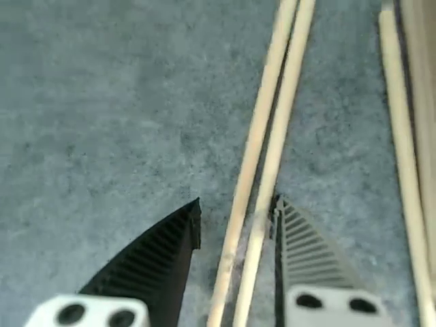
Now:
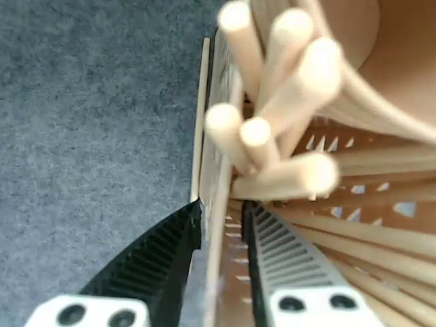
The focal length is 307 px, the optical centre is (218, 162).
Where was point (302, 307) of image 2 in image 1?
on the gripper
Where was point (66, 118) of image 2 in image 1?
hidden
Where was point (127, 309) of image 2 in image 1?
on the gripper
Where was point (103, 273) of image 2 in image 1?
on the gripper
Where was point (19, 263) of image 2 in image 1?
out of view
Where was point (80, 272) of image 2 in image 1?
out of view
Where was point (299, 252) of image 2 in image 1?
on the gripper
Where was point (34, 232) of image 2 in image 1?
out of view
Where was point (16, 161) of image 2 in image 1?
hidden
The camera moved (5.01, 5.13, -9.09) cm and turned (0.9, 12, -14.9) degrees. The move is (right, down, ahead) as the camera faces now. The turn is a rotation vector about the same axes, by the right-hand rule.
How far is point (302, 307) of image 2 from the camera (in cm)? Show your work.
Same point in image 1: it moves with the camera, so can't triangulate
Depth: about 7.6 cm
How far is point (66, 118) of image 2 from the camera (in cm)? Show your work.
Same point in image 1: hidden, so can't triangulate
Depth: about 21.7 cm
